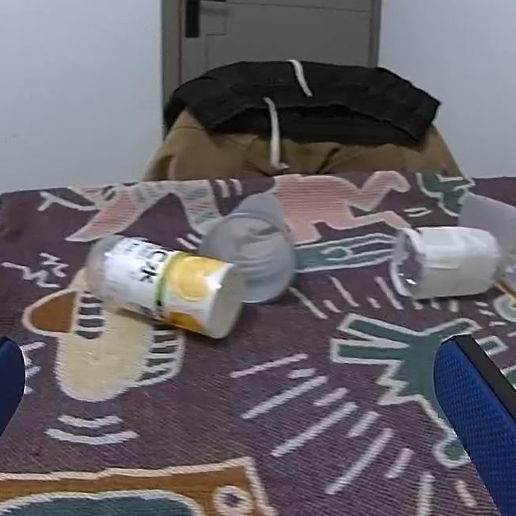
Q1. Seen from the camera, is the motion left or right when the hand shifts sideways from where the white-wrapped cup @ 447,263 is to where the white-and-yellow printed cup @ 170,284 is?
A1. Left

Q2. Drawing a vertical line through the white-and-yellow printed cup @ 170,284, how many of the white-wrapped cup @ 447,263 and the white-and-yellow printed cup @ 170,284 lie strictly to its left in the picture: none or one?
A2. None

